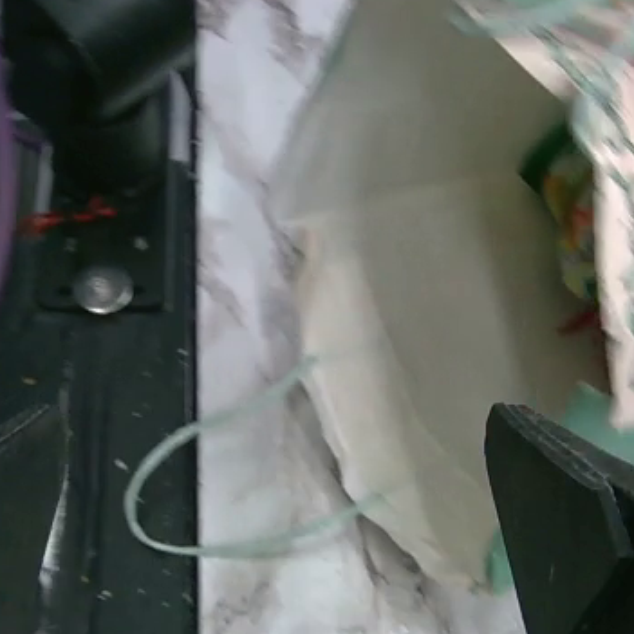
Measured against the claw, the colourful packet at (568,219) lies right.
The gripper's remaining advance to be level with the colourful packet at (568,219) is 21.0 cm.
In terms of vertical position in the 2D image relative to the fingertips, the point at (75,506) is further down.
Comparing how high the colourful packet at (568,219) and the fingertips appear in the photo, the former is higher.
